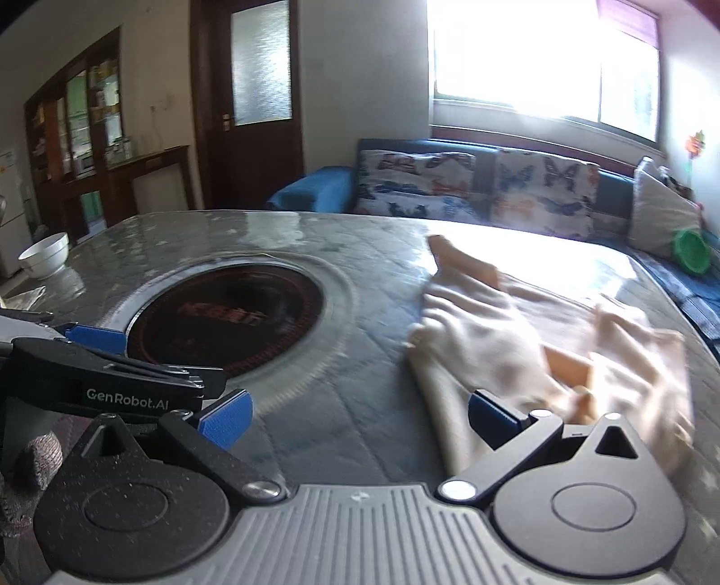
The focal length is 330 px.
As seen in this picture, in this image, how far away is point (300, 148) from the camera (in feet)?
6.094

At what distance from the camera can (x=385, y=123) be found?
5.649ft

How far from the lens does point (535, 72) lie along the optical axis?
1723mm

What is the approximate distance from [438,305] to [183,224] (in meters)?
0.610

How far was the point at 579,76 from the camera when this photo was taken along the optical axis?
5.313 feet

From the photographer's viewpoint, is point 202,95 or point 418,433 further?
point 202,95

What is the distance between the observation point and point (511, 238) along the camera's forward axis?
54.3 centimetres

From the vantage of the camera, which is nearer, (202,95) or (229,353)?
(229,353)

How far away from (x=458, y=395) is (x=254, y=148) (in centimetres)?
220.1

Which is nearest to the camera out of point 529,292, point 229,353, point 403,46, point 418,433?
point 418,433

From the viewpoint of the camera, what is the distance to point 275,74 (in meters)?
1.674

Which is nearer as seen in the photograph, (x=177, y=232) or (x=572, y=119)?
(x=177, y=232)

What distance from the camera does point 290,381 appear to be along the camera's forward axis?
0.861 ft

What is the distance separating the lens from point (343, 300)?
0.371 m

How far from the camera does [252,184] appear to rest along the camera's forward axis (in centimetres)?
209.3

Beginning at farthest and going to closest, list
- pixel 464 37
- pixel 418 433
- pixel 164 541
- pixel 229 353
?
pixel 464 37 → pixel 229 353 → pixel 418 433 → pixel 164 541

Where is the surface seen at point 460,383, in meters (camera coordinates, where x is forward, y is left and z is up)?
(0.234, -0.073, -0.053)

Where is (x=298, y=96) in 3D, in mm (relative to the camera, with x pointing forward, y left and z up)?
(1688, 376, 1300)

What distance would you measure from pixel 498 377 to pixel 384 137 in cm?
187.2

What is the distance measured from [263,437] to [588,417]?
22.0 cm

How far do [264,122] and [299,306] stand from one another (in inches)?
78.43

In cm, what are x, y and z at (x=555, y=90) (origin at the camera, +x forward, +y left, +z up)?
(175.0, -144.4, 163.7)

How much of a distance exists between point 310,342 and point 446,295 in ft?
0.484
